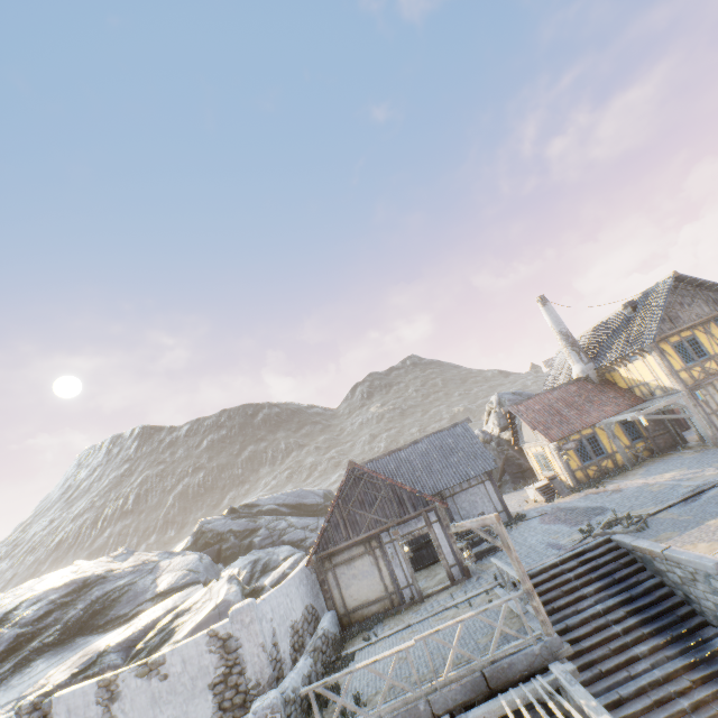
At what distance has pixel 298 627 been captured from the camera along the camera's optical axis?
487 inches

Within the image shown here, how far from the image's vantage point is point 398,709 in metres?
8.59

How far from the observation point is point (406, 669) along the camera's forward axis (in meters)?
10.1

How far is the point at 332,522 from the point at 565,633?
28.4 feet

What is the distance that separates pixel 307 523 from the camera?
30.7 meters

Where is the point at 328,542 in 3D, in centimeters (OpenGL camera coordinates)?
(-128, -763, -1493)

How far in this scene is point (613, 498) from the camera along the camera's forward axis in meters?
16.8

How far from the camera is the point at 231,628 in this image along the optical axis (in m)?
10.2

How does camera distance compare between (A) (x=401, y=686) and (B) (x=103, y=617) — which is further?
(B) (x=103, y=617)

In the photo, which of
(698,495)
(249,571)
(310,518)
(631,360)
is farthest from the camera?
(310,518)

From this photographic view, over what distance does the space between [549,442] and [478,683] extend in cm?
1529

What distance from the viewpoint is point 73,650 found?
16.1 meters

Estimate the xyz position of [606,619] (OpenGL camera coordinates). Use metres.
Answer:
(7.43, -7.84, -10.79)

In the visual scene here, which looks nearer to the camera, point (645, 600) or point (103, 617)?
point (645, 600)

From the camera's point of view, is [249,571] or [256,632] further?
[249,571]

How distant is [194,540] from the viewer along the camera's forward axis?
101 ft

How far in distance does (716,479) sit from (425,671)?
13542mm

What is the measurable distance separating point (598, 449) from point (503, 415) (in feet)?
33.0

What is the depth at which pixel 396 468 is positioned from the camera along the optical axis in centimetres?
2181

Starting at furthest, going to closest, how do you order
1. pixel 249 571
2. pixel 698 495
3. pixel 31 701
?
pixel 249 571 > pixel 698 495 > pixel 31 701

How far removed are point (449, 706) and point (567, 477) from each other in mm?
16105

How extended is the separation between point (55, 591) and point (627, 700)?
26.2 m

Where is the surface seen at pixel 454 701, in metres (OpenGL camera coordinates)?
(2.26, -8.09, -8.48)
